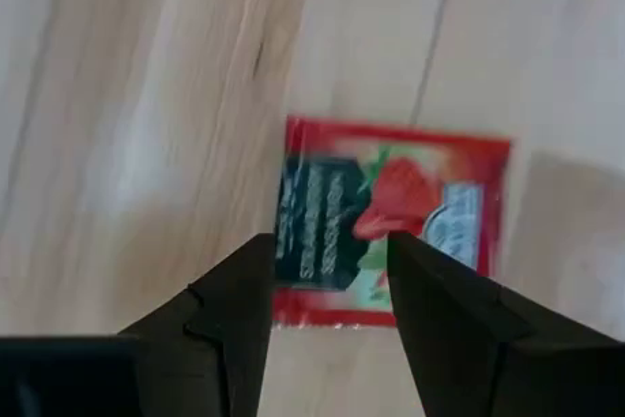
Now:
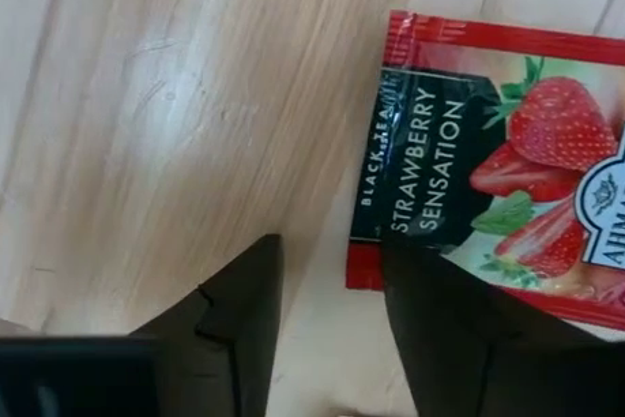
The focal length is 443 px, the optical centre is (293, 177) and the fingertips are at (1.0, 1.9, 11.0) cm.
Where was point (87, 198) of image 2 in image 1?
[53, 278]
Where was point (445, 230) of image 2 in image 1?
[340, 272]
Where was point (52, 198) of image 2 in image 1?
[25, 283]
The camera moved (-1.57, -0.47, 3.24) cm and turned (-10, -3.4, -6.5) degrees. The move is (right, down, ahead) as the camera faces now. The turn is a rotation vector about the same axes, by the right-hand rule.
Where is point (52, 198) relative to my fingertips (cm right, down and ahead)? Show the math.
In image 1: (25, 283)
Lens distortion: small, but the shift is too small to rely on once the turn is undone
Depth by eye ≈ 9.0 cm
Right of the camera = (x - centre x) × depth / focal length = (52 - 293) × 9.0 / 443 = -4.9 cm
Down from the camera = (y - centre y) × depth / focal length = (198 - 177) × 9.0 / 443 = 0.4 cm
From the fingertips = (right, down, depth) - fingertips = (-4.9, 0.4, 9.0) - (1.0, 1.9, 11.0) = (-5.9, -1.5, -2.0) cm
Between the fingers? no
